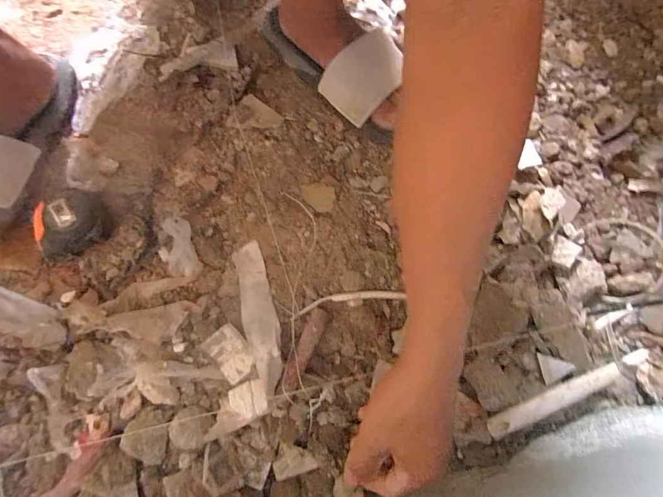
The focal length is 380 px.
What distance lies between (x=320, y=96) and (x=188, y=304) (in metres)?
0.304

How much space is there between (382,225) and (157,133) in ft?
0.993

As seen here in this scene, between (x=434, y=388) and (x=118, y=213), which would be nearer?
(x=434, y=388)

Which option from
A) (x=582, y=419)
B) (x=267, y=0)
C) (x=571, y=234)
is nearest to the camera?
(x=582, y=419)

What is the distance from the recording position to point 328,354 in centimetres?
41.2

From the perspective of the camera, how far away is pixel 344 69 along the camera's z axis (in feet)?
1.485

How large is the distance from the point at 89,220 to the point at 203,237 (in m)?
0.120

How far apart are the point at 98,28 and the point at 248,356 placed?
500 mm

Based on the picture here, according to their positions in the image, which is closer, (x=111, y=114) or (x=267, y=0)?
(x=111, y=114)

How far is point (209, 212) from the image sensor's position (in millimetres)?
455

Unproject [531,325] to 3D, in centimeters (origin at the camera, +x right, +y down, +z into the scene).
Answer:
(21.8, 8.4, 41.1)

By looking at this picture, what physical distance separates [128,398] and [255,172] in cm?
27.6

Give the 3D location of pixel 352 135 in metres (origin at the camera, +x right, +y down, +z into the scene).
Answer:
(0.026, -0.141, 0.471)

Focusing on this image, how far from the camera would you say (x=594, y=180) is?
442 mm

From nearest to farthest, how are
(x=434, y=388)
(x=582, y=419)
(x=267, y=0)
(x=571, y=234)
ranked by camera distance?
1. (x=434, y=388)
2. (x=582, y=419)
3. (x=571, y=234)
4. (x=267, y=0)

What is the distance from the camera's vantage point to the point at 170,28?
0.537 metres

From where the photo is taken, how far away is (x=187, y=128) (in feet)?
1.592

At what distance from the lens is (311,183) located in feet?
1.513

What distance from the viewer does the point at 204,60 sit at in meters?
0.513

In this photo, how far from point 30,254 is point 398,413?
445 millimetres

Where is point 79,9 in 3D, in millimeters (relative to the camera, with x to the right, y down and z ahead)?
(-363, -344, 553)

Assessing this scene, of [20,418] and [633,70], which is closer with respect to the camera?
[20,418]

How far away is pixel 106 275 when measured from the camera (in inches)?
17.33
